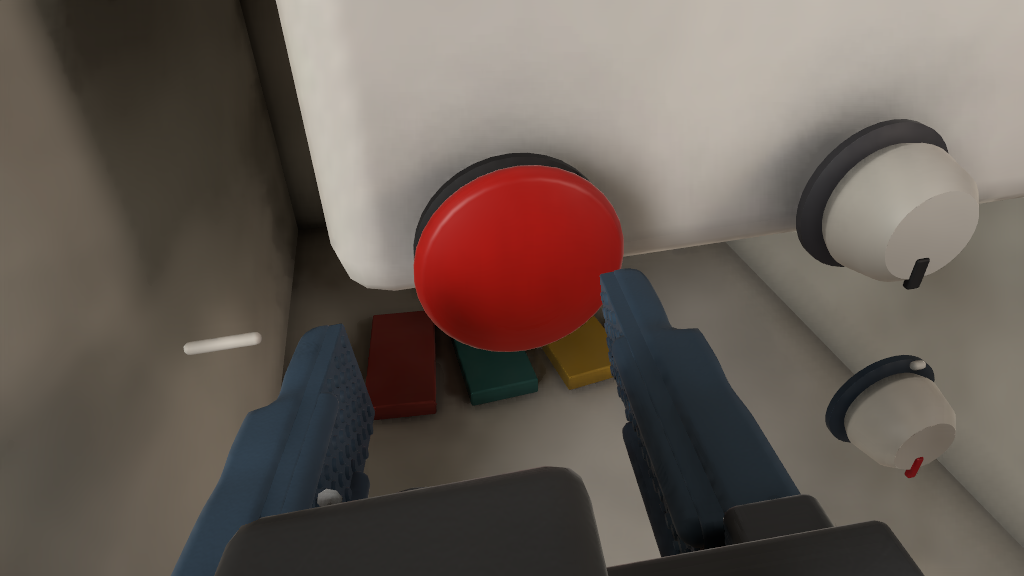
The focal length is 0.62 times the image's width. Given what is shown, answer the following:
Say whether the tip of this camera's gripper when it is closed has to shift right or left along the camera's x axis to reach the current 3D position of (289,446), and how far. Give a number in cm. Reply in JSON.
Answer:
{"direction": "left", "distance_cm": 3.2}

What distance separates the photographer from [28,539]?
0.196 meters

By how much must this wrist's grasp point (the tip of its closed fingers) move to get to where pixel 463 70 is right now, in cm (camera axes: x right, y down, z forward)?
(-0.7, -7.8, 3.0)

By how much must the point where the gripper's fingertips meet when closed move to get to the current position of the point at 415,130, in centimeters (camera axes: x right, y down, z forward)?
(-2.2, -6.2, 3.7)

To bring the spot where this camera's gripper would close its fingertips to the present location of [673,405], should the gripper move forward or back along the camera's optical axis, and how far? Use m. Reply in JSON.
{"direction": "back", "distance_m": 0.052}

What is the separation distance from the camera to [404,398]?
1.767 ft

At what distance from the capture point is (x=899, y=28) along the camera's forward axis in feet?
0.691

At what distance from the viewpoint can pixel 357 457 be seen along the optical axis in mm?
143

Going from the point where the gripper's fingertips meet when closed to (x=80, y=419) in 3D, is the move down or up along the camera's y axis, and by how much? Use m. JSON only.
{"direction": "down", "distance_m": 0.034}

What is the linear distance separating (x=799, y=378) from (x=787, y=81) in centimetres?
41.6

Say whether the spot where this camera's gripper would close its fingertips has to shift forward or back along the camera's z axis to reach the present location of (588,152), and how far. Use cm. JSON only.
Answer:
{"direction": "forward", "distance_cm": 5.4}

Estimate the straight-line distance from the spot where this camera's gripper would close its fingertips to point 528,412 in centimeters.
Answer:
39.6

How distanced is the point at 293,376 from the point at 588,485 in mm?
383

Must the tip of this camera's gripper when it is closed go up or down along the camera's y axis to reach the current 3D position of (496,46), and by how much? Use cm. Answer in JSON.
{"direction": "up", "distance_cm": 8.4}

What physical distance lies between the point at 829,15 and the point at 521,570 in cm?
21.4

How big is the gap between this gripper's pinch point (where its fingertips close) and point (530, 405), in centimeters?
40.2

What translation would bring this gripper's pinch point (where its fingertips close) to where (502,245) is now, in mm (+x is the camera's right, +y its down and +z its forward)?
(5, -26, 25)

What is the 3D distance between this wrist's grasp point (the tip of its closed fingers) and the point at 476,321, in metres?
0.040

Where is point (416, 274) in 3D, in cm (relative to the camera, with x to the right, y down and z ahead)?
(-2.8, -0.4, 18.9)

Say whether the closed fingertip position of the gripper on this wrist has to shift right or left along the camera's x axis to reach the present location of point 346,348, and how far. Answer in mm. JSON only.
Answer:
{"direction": "left", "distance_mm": 31}
